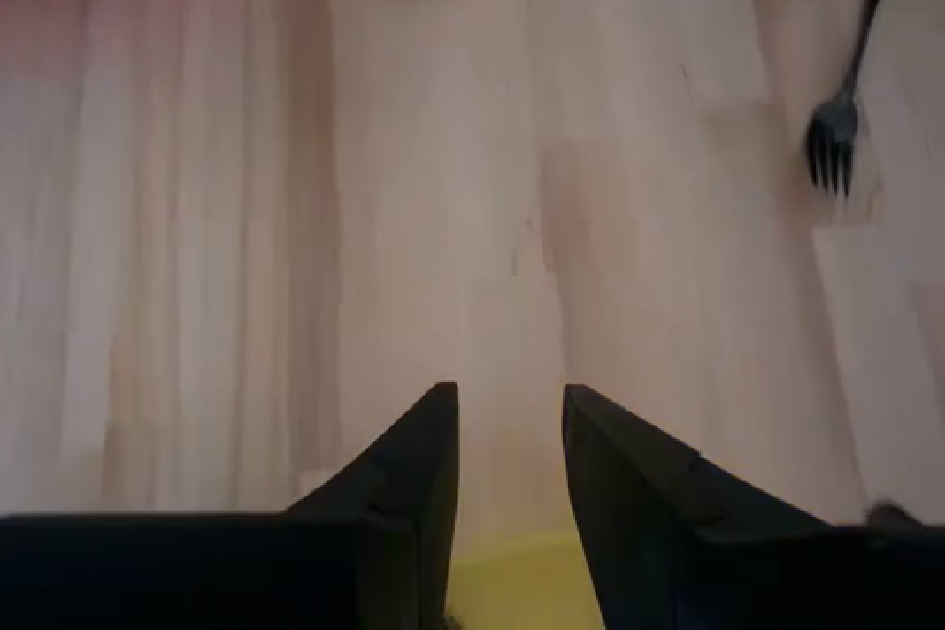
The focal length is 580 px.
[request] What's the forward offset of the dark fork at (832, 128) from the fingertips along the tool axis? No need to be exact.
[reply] approximately 23 cm
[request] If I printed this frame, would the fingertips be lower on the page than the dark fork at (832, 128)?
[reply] yes
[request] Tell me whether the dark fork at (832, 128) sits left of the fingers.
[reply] no
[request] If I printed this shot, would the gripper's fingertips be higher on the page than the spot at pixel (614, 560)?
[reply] yes
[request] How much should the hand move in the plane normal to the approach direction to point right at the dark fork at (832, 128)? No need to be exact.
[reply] right by 19 cm, up by 5 cm
